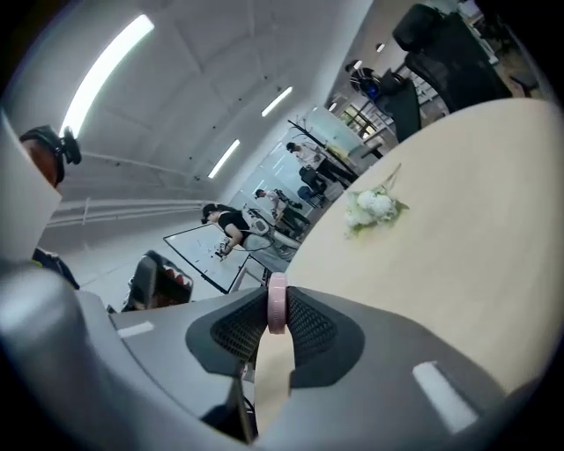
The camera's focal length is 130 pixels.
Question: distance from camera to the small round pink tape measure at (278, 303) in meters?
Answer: 0.10 m

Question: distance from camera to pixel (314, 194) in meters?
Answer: 3.70 m

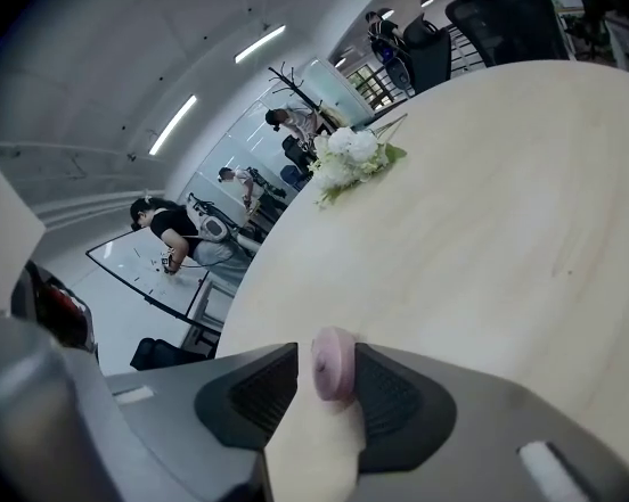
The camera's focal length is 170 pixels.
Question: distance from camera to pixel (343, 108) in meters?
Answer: 3.85 m

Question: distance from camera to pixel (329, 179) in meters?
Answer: 0.30 m

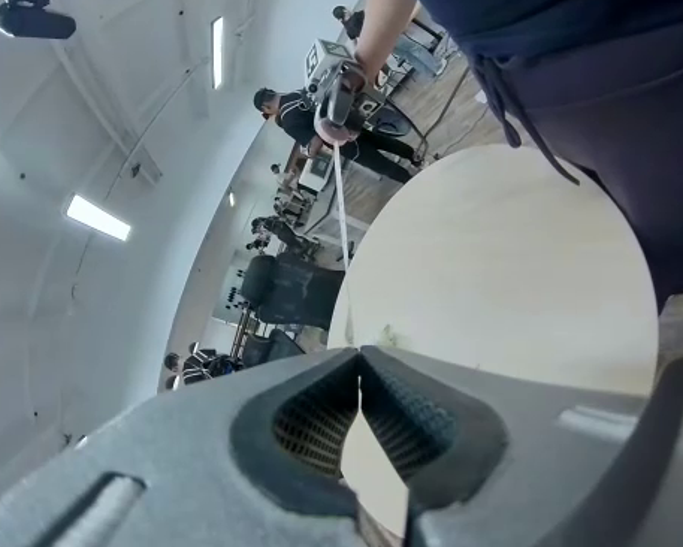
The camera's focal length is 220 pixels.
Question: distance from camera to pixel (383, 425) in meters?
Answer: 0.10 m

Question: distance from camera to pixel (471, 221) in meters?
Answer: 0.44 m

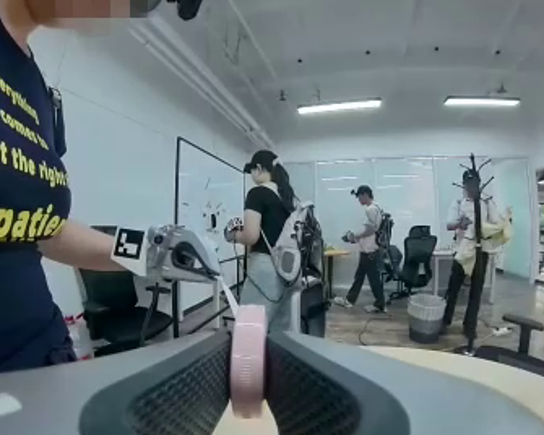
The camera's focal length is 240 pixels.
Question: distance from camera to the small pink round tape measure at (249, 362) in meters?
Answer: 0.10 m

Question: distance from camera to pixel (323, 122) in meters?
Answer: 4.61 m

